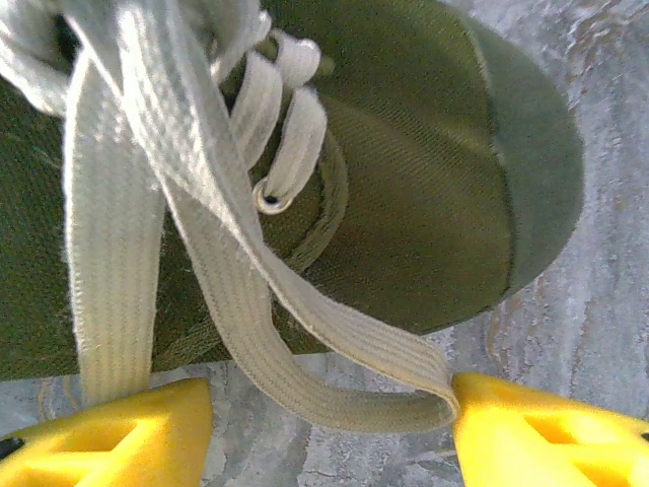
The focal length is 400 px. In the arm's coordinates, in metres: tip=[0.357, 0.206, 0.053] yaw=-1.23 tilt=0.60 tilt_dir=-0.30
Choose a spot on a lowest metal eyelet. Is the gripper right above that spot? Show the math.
Lowest metal eyelet: pixel (269, 205)
Spot straight below the gripper: (330, 393)
Offset right in the picture ~ -0.018 m
Offset up in the picture ~ 0.041 m
Picture right, in the arm's axes = (cos(yaw), sin(yaw)) = (cos(-1.23), sin(-1.23)) = (0.334, -0.942)
Picture up, in the arm's axes = (-sin(yaw), cos(yaw)) = (0.942, 0.334)
Move = offset right * picture right + offset up * picture up = -0.018 * (0.334, -0.942) + 0.041 * (0.942, 0.334) = (0.033, 0.031) m
Target = tip + move = (0.357, 0.206) + (0.033, 0.031) = (0.390, 0.237) m
Length of the move = sqrt(0.033**2 + 0.031**2) = 0.045 m
Lined up (within 0.02 m)? 0.045 >= 0.02, so no
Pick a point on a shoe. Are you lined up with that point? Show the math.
Shoe: pixel (409, 151)
Spot straight below the gripper: (330, 393)
Offset right in the picture ~ 0.018 m
Offset up in the picture ~ 0.057 m
Picture right, in the arm's axes = (cos(yaw), sin(yaw)) = (cos(-1.23), sin(-1.23)) = (0.334, -0.942)
Picture up, in the arm's axes = (-sin(yaw), cos(yaw)) = (0.942, 0.334)
Move = offset right * picture right + offset up * picture up = 0.018 * (0.334, -0.942) + 0.057 * (0.942, 0.334) = (0.060, 0.002) m
Target = tip + move = (0.357, 0.206) + (0.060, 0.002) = (0.417, 0.208) m
Length of the move = sqrt(0.060**2 + 0.002**2) = 0.060 m
Lined up (within 0.02 m)? 0.060 >= 0.02, so no
